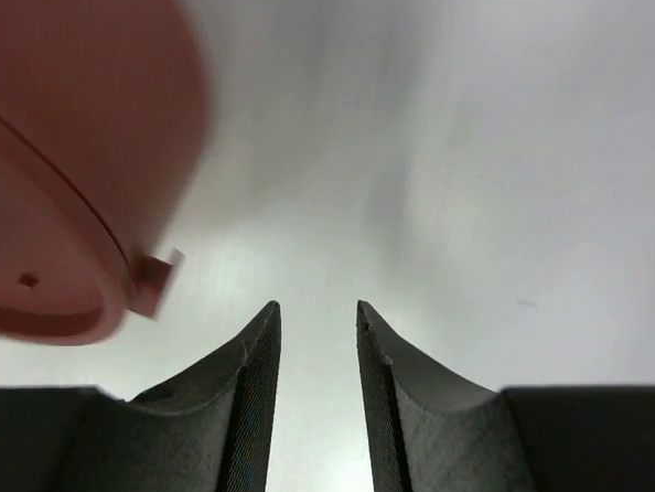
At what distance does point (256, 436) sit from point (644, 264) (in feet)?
0.628

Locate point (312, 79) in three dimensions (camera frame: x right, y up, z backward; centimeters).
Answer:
(-0.7, 7.4, -19.2)

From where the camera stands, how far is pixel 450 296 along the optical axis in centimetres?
21.0

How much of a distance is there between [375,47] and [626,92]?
105 millimetres

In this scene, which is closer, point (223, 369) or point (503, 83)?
point (223, 369)

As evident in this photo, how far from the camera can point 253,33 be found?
0.190 metres

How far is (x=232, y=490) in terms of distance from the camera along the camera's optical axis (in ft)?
0.230

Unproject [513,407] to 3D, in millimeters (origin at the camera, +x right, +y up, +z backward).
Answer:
(16, -13, -36)

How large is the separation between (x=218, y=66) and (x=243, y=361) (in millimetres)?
151

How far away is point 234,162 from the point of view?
8.13 inches

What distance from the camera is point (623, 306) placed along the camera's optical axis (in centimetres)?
20.1

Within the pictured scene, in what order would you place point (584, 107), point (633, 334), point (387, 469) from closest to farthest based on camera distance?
point (387, 469), point (584, 107), point (633, 334)

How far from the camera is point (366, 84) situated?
0.622ft

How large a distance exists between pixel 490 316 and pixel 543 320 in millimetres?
25

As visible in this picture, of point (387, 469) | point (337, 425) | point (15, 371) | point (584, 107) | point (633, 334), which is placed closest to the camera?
point (387, 469)

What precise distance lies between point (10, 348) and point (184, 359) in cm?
11.3

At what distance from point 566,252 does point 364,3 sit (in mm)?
141

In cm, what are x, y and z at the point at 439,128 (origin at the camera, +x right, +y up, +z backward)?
(4.9, 5.2, -19.0)

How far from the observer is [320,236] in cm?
21.1

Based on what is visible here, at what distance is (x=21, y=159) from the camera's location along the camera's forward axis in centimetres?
7.9

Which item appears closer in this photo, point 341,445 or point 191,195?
point 191,195

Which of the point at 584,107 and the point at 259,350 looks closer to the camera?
the point at 259,350

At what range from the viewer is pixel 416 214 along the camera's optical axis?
0.202m
